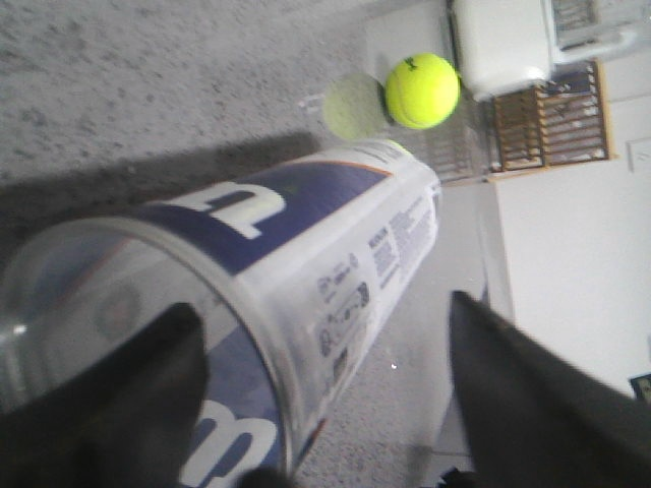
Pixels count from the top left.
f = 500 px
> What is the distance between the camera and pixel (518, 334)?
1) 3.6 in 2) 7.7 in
1
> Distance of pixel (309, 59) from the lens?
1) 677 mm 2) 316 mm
2
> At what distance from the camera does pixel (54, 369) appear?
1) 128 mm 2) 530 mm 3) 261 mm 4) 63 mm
1
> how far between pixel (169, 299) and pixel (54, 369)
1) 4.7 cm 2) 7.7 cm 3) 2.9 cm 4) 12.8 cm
1
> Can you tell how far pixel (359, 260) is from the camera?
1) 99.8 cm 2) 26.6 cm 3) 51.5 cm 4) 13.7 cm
4
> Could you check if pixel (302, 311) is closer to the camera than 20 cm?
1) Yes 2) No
1
